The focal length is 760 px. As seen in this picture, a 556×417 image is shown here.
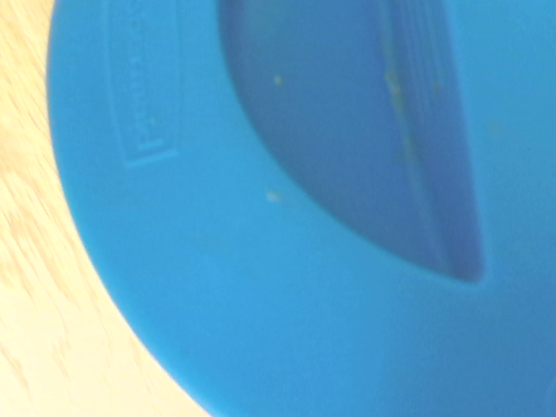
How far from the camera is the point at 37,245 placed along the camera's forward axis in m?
0.350

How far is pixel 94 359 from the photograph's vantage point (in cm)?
38.9

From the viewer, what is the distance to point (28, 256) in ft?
1.152

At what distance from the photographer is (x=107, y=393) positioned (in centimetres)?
39.8

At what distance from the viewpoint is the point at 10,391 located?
38.2 centimetres

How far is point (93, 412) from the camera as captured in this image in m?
0.401

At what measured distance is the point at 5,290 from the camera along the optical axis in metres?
0.356

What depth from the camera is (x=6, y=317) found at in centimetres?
36.4

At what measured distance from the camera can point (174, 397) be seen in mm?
407
